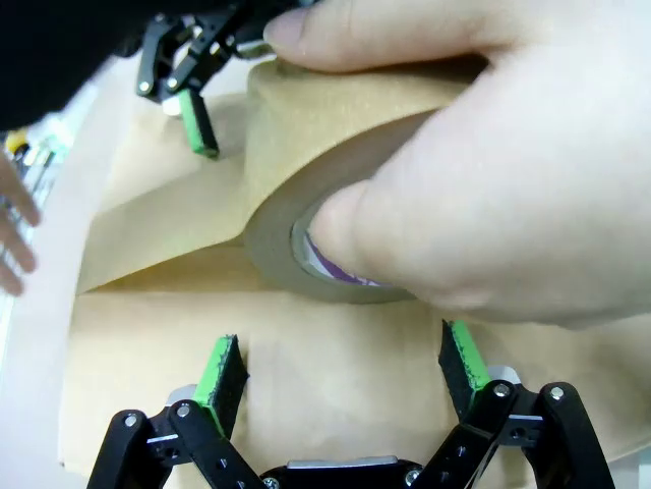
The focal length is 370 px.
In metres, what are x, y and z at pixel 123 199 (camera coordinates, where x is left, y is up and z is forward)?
(0.119, 0.031, 0.196)

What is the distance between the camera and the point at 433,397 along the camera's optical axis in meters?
0.13

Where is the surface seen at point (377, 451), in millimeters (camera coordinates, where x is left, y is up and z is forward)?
(-20, -76, 127)

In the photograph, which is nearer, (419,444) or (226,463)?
(226,463)

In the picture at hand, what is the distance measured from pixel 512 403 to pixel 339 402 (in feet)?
0.23

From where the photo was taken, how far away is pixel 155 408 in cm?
14.1

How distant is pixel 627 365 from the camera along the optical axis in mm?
121

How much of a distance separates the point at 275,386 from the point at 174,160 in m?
0.14

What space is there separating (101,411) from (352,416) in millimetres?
116

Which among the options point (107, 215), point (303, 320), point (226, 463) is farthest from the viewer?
point (107, 215)

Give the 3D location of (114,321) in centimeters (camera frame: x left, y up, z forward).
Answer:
(10.5, -3.5, 16.3)

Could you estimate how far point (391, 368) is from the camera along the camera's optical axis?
0.14 meters

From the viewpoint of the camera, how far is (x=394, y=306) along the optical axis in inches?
6.19

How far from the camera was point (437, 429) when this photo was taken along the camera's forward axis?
124 millimetres

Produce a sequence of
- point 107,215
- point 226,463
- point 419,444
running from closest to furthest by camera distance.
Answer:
point 226,463
point 419,444
point 107,215

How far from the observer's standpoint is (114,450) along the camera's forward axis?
0.08 meters

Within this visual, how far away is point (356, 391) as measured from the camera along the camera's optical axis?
140 millimetres

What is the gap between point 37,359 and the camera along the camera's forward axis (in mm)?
268

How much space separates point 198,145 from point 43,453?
0.991 ft

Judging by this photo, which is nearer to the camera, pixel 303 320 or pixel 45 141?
pixel 303 320

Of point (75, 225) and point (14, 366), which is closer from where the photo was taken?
point (14, 366)

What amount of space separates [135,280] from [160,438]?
10.6 cm

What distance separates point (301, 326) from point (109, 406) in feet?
0.33
